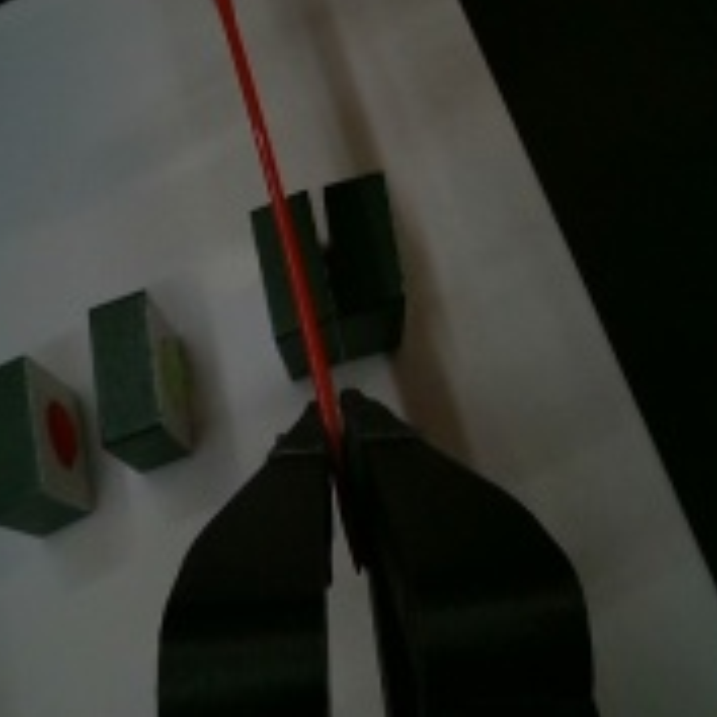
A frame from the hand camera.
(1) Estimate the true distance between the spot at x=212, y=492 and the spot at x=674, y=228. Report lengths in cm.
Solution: 17.1 cm
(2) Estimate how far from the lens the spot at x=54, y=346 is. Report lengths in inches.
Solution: 8.8 in
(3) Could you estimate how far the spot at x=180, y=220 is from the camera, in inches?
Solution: 9.2 in
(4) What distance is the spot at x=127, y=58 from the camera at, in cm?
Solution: 25.4 cm
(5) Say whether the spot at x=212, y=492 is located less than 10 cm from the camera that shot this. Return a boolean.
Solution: false
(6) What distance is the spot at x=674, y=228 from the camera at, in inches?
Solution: 8.6 in
